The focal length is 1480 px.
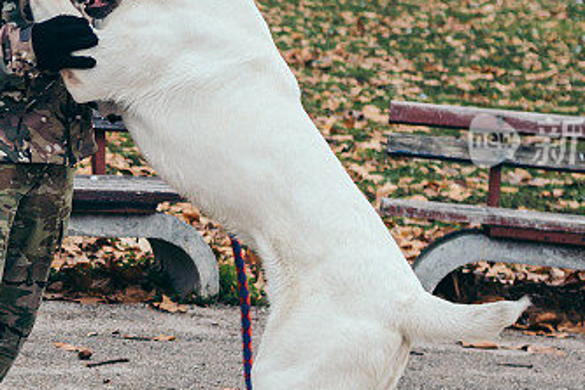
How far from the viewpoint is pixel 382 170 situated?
10.5 meters

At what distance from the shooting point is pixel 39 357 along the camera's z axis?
19.9 feet

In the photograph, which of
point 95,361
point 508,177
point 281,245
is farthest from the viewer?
point 508,177

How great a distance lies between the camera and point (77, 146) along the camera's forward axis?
13.7 ft

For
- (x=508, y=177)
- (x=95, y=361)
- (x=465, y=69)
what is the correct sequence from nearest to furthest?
(x=95, y=361)
(x=508, y=177)
(x=465, y=69)

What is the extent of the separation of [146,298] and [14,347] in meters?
2.99

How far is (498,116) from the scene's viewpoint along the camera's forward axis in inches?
313

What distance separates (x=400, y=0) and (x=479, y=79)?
564 centimetres

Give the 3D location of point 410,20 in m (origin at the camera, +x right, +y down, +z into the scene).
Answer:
(1.41, -2.10, 17.92)

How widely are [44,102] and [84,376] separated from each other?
2078 mm

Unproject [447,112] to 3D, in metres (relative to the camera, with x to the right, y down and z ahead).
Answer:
(0.82, -0.44, 7.97)

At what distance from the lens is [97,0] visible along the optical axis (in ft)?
13.0

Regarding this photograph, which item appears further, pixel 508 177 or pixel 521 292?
pixel 508 177

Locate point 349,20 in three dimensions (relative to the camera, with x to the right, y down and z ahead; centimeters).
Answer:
(66, -204, 1735)

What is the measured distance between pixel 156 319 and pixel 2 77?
10.5 ft

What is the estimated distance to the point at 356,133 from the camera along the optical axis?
11569 mm

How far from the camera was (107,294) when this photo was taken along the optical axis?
7322 mm

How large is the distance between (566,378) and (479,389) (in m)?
0.46

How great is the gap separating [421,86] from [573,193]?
12.2ft

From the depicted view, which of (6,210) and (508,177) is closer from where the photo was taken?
(6,210)

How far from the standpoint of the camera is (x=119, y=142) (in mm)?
10721

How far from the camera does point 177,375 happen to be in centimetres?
602
